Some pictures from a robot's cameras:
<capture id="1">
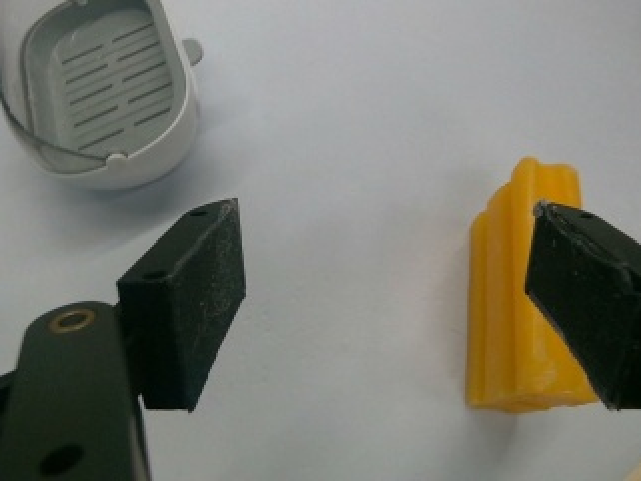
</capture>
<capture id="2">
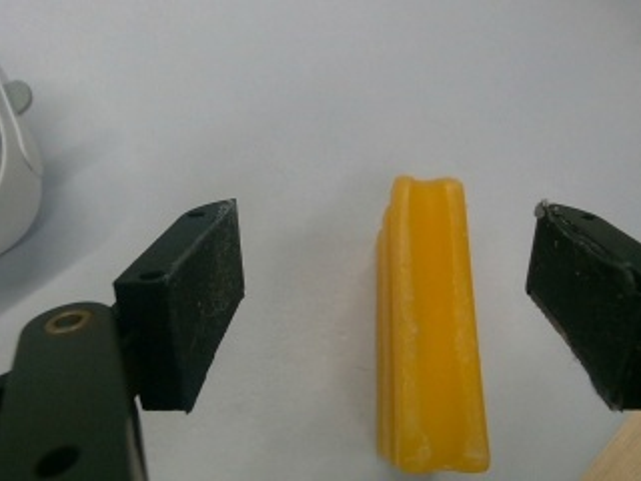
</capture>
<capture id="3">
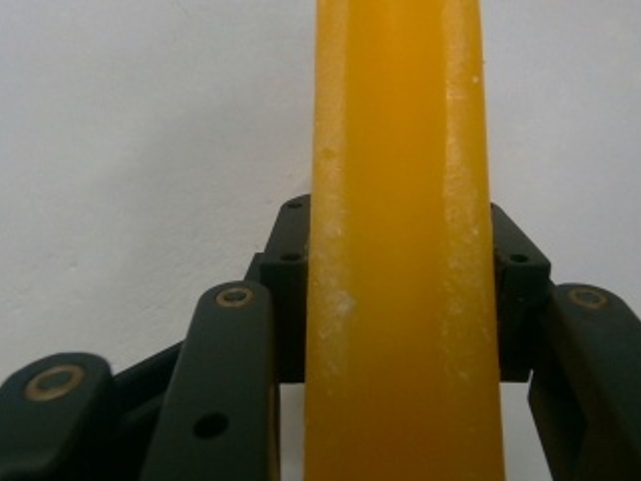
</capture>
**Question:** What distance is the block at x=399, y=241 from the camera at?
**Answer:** 7.4 cm

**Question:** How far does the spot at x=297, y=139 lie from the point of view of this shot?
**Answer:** 14.8 cm

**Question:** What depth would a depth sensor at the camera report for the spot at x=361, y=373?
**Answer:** 7.0 cm

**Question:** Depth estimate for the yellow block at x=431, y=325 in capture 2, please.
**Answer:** 15.3 cm

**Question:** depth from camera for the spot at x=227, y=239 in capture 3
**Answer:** 14.3 cm

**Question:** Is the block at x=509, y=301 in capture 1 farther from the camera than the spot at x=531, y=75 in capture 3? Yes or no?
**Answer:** Yes

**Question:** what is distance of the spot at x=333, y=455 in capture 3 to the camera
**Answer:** 6.8 cm

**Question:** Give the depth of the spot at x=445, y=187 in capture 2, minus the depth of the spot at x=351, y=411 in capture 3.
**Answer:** 10.4 cm

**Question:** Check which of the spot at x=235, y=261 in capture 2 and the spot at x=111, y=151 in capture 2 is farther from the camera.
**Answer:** The spot at x=111, y=151 in capture 2

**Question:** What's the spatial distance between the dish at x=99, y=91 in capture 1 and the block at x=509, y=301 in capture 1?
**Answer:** 24.0 cm

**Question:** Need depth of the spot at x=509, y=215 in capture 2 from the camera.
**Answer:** 24.1 cm

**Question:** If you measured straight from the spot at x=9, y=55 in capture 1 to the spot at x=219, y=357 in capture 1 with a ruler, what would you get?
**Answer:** 18.3 cm

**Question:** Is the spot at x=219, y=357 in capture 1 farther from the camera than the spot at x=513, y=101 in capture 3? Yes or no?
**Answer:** Yes

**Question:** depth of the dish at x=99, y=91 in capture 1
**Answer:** 24.9 cm

